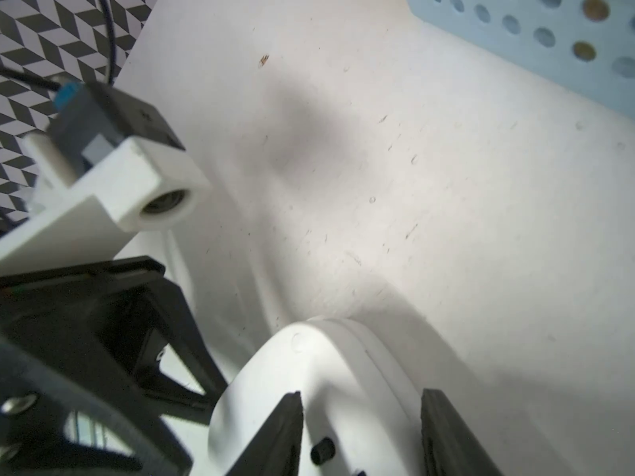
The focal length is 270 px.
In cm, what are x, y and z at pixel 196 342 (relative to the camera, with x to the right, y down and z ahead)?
(-6.3, 5.1, 14.3)

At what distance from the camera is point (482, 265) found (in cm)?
10.8

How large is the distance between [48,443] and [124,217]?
0.295 feet

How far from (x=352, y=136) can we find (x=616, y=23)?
0.348 feet

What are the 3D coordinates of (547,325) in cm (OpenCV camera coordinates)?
(8.5, 3.0, 9.3)

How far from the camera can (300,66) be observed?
0.641ft

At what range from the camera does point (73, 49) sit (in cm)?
42.3

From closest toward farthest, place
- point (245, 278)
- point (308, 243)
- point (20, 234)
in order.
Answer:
1. point (20, 234)
2. point (308, 243)
3. point (245, 278)

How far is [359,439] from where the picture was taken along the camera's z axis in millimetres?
86

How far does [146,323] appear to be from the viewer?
0.14 m

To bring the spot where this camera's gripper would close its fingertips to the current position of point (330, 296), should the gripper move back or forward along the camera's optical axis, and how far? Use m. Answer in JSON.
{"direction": "forward", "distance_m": 0.051}

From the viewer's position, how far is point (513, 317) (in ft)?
0.33

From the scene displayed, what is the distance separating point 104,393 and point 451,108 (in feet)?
0.60

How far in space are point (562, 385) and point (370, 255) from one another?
85mm

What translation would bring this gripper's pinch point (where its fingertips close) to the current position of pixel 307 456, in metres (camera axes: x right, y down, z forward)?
(-0.014, 0.021, 0.003)

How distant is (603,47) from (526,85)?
0.104ft

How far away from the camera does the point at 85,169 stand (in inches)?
4.36

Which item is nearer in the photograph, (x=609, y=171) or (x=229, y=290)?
(x=609, y=171)

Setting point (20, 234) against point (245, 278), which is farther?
point (245, 278)

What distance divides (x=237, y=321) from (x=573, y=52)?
0.20 m

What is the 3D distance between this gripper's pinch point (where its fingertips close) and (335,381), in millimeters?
6

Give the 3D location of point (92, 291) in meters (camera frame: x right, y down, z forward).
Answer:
(-0.099, 0.022, 0.123)

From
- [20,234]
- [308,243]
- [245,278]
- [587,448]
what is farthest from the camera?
[245,278]

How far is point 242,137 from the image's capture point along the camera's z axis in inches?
8.47

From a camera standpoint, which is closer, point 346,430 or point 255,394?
point 346,430

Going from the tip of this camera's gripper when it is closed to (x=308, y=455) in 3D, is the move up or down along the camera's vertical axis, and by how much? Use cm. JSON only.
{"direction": "down", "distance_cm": 2.1}

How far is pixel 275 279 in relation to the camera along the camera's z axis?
0.545ft
